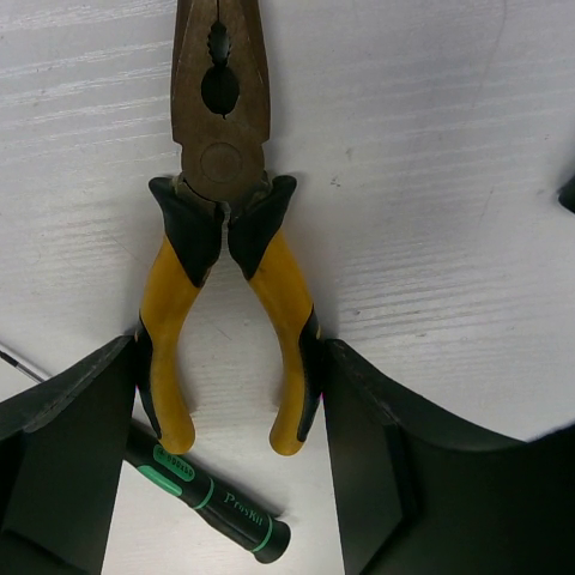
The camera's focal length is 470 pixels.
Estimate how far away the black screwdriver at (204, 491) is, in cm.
16.9
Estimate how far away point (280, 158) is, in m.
0.113
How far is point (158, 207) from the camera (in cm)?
12.0
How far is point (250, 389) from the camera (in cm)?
15.9
